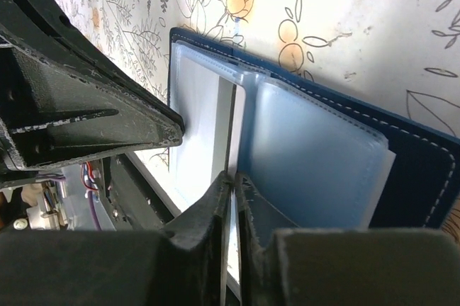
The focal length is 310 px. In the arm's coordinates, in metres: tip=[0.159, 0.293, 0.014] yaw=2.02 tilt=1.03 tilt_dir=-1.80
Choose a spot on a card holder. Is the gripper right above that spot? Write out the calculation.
Card holder: pixel (433, 164)
Where the gripper would land: (247, 172)
Error right in the picture ~ 0.081 m
Error up in the picture ~ 0.029 m
Picture right, in the arm's axes = (cos(yaw), sin(yaw)) = (cos(2.02), sin(2.02)) = (-0.434, 0.901)
Picture up, in the arm's axes = (-sin(yaw), cos(yaw)) = (-0.901, -0.434)
Move = error right * picture right + error up * picture up = 0.081 * (-0.434, 0.901) + 0.029 * (-0.901, -0.434) = (-0.061, 0.060) m
Target = tip + move = (0.159, 0.293) + (-0.061, 0.060) = (0.098, 0.353) m
Distance to move = sqrt((-0.061)**2 + 0.060**2) = 0.086 m
Lined up (within 0.02 m)? 0.086 >= 0.02, so no
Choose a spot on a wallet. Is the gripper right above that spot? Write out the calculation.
Wallet: pixel (351, 168)
Where the gripper would land: (247, 172)
Error right in the picture ~ 0.060 m
Error up in the picture ~ 0.024 m
Picture right, in the arm's axes = (cos(yaw), sin(yaw)) = (cos(2.02), sin(2.02)) = (-0.434, 0.901)
Picture up, in the arm's axes = (-sin(yaw), cos(yaw)) = (-0.901, -0.434)
Move = error right * picture right + error up * picture up = 0.060 * (-0.434, 0.901) + 0.024 * (-0.901, -0.434) = (-0.048, 0.044) m
Target = tip + move = (0.159, 0.293) + (-0.048, 0.044) = (0.111, 0.337) m
Distance to move = sqrt((-0.048)**2 + 0.044**2) = 0.065 m
Lined up (within 0.02 m)? 0.065 >= 0.02, so no
